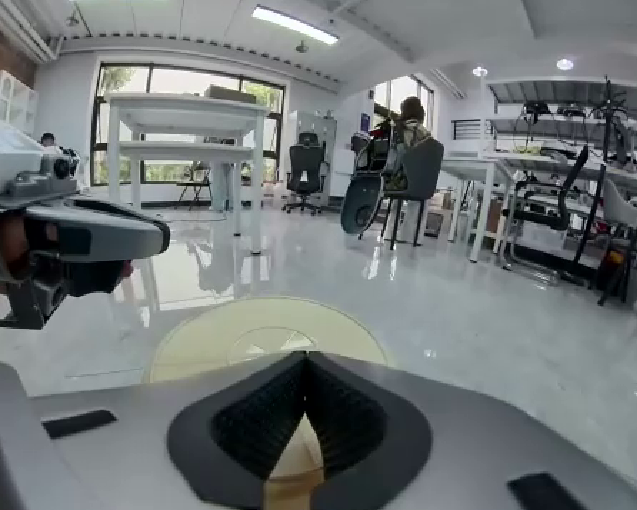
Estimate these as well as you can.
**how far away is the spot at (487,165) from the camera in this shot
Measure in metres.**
The spot at (487,165) sits about 1.259 m away.

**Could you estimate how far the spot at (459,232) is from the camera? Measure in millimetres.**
Somewhere near 2435 mm.

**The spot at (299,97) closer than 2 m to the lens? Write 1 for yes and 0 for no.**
0

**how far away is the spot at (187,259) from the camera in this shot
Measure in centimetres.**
I'd estimate 102.3 cm.

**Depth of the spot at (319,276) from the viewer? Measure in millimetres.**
Around 985 mm.

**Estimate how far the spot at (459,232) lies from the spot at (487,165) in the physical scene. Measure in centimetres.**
They're about 134.3 cm apart.

